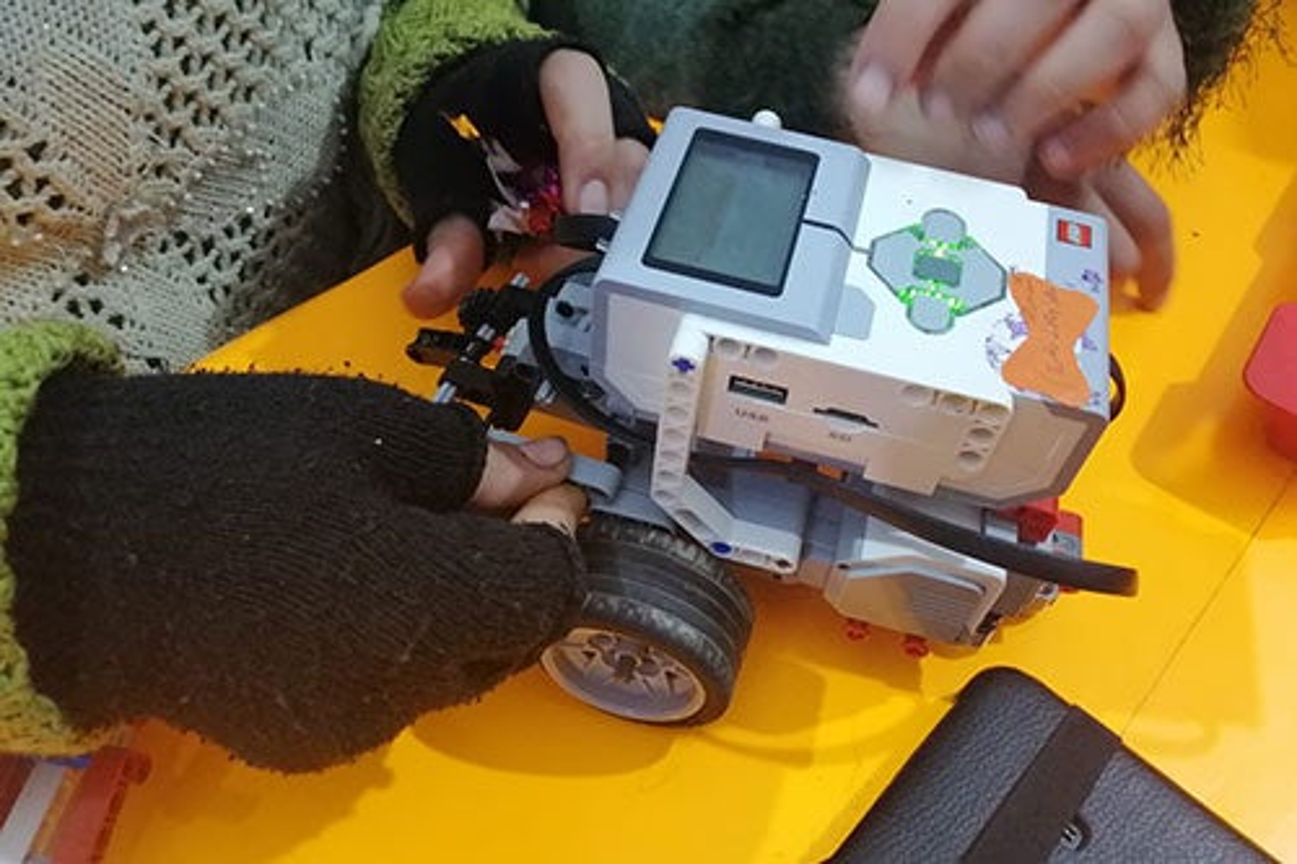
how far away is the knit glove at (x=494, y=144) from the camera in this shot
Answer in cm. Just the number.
63.2
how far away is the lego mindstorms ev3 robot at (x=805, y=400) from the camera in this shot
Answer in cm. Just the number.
50.0
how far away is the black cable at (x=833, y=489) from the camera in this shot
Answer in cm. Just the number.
52.8
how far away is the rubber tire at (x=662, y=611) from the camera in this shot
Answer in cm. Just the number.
52.6
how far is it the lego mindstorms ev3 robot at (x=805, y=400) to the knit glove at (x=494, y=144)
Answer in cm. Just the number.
17.3
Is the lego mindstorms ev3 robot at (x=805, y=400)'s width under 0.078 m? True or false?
false
